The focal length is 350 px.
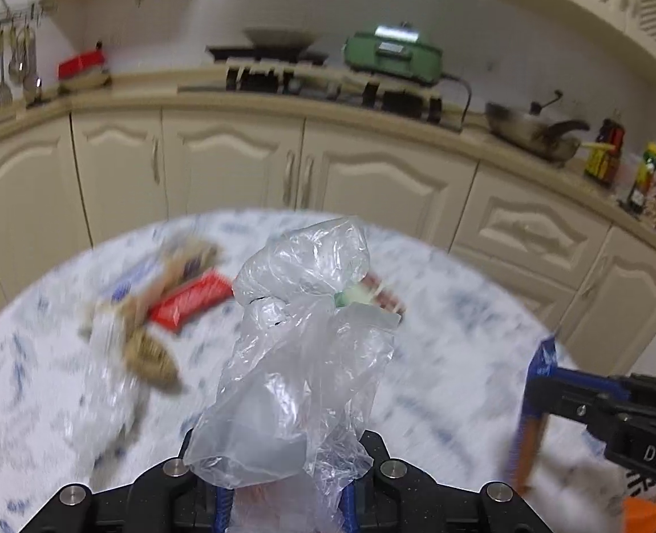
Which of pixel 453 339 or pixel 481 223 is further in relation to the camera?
pixel 481 223

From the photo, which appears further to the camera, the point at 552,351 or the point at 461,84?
the point at 461,84

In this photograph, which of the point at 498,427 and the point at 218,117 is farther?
the point at 218,117

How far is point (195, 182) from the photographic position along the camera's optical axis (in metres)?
0.94

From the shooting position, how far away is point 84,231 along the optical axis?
111.2cm

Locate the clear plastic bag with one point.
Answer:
[292,346]

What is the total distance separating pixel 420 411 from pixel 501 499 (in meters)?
0.15

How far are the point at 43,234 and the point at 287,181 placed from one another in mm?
831

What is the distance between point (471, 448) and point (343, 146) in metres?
0.74

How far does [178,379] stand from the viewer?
198mm

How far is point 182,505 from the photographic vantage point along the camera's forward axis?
0.210ft

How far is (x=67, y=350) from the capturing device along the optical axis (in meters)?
0.20

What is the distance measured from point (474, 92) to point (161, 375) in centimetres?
134.9

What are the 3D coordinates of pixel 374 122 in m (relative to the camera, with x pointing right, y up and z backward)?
(0.110, 0.326, -0.765)

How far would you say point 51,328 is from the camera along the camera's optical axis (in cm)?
20.7

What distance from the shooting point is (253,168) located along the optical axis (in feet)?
2.92

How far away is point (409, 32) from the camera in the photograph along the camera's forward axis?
29.96 inches

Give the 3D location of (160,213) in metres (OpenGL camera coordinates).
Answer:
(-0.508, 0.176, -1.020)
